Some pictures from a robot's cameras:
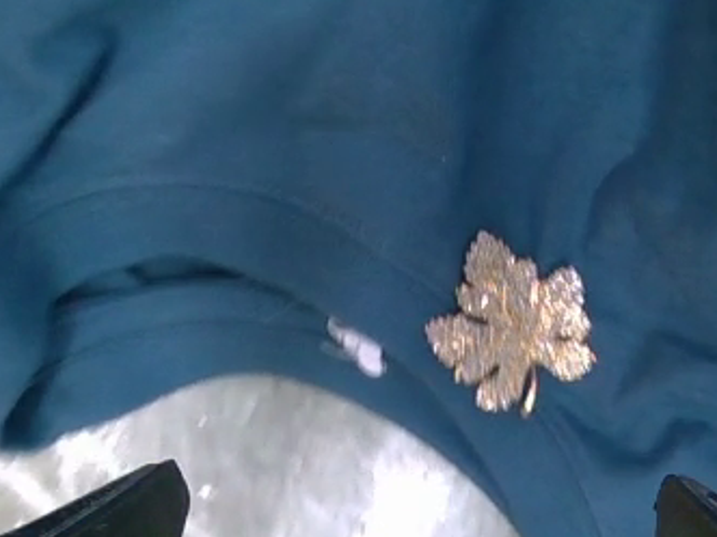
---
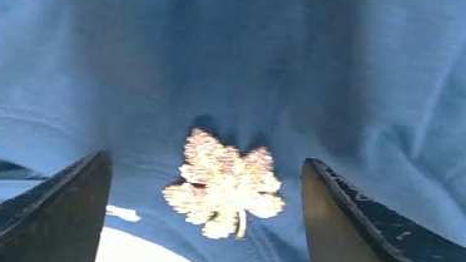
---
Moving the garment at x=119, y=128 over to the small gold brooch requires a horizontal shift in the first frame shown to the right.
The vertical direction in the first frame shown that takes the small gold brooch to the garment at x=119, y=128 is up.
